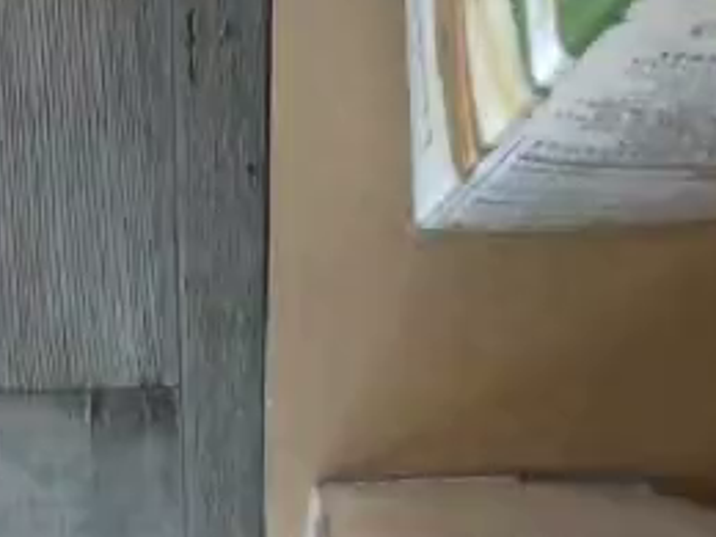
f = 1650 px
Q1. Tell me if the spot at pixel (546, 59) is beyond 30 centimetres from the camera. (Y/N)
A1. N

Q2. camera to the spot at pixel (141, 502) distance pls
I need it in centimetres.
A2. Looks like 40.4 centimetres.

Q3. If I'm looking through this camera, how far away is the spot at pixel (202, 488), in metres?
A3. Somewhere near 0.404 metres.

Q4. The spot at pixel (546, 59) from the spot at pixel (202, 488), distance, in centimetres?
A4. Around 25.1 centimetres, point to point.

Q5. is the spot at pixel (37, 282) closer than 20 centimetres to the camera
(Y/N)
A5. N

